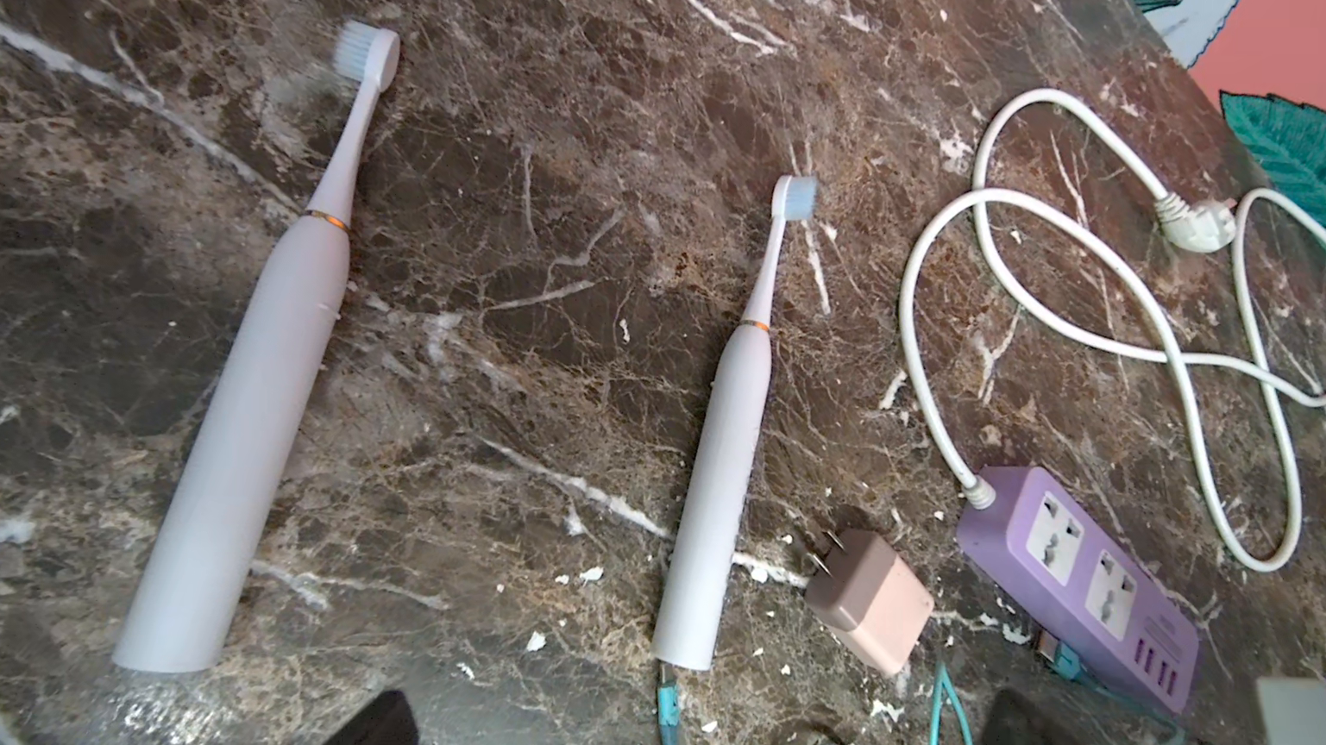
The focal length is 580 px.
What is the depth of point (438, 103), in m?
0.235
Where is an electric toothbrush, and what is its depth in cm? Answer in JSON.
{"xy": [701, 563], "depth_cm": 23.0}
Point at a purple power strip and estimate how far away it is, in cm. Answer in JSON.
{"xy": [1034, 541], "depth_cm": 29.2}
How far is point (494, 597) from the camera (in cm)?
21.9
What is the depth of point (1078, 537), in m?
0.305
